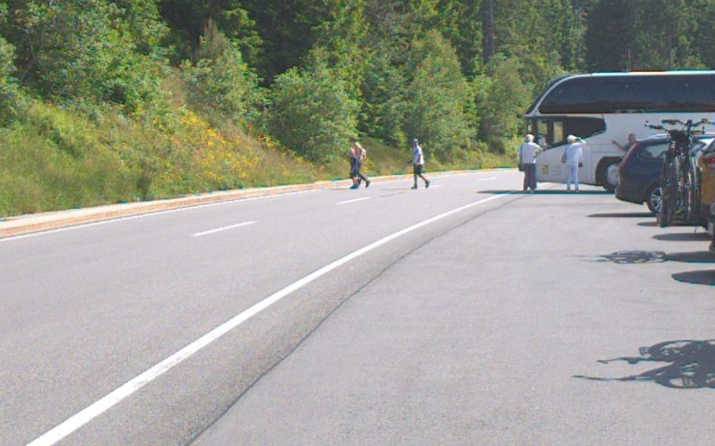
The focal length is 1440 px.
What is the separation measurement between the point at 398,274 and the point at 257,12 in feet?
180

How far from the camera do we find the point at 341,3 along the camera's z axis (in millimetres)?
69431

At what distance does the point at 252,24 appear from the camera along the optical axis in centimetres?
6754

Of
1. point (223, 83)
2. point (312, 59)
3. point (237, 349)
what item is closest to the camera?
point (237, 349)

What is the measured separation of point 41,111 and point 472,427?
106 ft

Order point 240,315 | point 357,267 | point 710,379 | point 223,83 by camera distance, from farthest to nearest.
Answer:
point 223,83 > point 357,267 > point 240,315 > point 710,379

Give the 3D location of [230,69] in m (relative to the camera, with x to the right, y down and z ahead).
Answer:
(-4.88, -5.66, 55.29)

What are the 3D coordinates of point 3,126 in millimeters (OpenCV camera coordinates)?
(-9015, -2355, 36640)

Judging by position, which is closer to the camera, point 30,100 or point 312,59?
point 30,100

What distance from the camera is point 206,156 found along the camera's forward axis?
4979 cm

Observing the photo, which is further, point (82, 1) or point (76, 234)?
point (82, 1)

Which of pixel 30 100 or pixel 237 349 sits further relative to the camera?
pixel 30 100

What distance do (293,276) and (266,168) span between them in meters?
37.5

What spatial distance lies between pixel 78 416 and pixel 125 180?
1279 inches

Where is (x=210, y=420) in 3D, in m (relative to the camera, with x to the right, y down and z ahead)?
(-0.78, 1.00, 7.78)

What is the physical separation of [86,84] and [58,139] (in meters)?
6.52

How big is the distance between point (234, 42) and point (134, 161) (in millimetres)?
24848

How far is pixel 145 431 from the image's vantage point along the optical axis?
24.8 ft

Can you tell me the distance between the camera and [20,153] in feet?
115

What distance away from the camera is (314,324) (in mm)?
11464

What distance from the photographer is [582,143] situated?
1641 inches

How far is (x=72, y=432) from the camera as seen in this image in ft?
24.6

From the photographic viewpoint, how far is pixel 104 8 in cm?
4818
